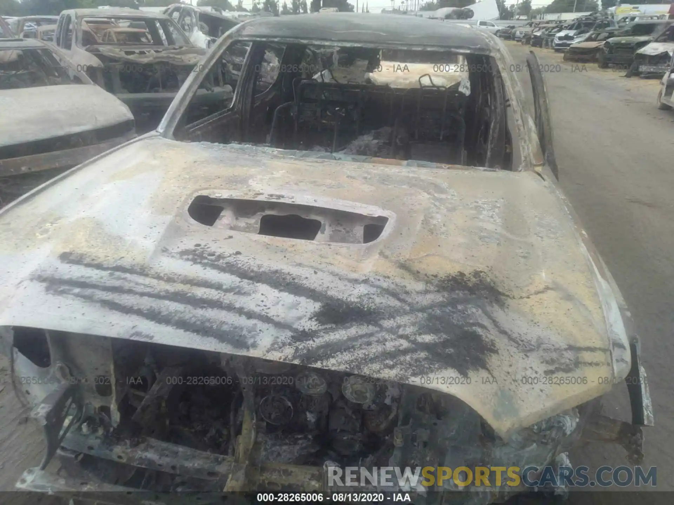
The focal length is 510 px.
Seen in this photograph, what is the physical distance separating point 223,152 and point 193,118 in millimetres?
1521

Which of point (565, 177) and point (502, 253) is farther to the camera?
point (565, 177)

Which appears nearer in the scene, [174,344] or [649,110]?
[174,344]

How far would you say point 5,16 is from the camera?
886 inches

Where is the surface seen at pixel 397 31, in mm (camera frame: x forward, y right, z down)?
(2562, 304, -1120)

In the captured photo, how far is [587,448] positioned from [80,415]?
2127 millimetres

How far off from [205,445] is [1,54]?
5.22 m

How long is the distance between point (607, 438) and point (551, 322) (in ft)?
1.56

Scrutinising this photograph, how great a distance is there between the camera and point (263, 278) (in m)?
1.45

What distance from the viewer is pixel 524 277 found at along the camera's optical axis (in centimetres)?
156

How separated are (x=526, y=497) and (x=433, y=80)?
4.09 metres

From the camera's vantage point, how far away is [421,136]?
3.46 m

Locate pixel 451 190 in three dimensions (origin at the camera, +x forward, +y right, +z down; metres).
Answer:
(2.05, 0.46, -0.25)

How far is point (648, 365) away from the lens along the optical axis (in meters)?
2.80

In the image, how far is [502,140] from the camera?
2.83 m

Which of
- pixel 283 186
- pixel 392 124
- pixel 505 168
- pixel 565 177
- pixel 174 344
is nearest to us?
pixel 174 344

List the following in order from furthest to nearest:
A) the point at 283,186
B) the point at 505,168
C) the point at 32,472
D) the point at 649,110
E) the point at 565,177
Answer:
the point at 649,110
the point at 565,177
the point at 505,168
the point at 283,186
the point at 32,472

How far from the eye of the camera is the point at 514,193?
6.80 ft

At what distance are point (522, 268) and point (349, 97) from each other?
7.14 feet

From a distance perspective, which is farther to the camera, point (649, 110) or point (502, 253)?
point (649, 110)

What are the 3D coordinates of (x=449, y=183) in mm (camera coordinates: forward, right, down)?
(2113, 470, -286)

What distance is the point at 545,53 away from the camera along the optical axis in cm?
2017

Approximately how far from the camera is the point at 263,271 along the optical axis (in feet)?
4.83
